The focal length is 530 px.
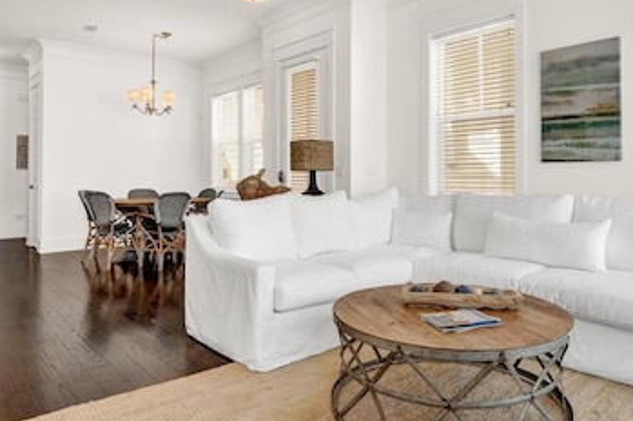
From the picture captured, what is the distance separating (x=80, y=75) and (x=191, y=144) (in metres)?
1.94

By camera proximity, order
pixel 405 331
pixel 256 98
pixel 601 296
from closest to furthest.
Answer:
1. pixel 405 331
2. pixel 601 296
3. pixel 256 98

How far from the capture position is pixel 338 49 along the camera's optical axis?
516 centimetres

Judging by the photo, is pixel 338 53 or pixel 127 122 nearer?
pixel 338 53

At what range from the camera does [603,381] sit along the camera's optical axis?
2682mm

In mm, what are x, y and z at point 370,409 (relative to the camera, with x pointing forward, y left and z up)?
(2440, -253, -877)

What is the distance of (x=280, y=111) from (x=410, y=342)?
447 centimetres

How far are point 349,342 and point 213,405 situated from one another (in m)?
0.72

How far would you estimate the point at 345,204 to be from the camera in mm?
4206

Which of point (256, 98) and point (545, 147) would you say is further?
point (256, 98)

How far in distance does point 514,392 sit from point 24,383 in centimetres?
247

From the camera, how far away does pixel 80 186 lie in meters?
7.88

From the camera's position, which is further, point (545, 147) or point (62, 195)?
point (62, 195)

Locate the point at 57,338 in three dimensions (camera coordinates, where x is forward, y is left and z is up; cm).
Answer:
(373, 167, -82)

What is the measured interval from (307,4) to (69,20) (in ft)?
9.91

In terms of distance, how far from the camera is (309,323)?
10.4 ft

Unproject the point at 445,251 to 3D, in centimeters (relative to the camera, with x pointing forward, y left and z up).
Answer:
(405, -100, -30)

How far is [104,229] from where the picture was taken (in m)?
6.28

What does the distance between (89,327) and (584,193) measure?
3.65 m

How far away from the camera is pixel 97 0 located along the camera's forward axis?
5.76 metres

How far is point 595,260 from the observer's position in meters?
3.06

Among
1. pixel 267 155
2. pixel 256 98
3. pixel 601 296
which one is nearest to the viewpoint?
pixel 601 296

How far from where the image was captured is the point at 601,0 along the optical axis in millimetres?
3536
